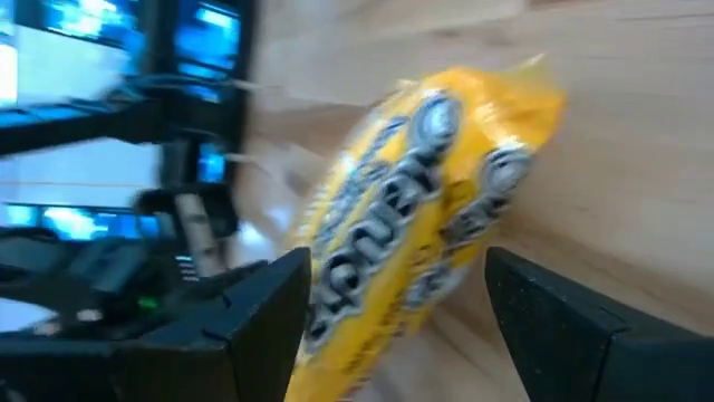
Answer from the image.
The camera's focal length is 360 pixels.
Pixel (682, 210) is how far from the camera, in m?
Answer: Its depth is about 0.099 m.
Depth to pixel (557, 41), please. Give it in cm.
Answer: It's 13.2 cm away.
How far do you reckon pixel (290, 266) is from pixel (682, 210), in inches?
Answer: Around 4.2 in, point to point.
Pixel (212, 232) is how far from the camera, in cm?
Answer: It's 22.1 cm away.
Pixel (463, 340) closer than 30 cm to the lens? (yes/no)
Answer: Yes
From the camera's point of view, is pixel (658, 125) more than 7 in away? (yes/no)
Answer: No
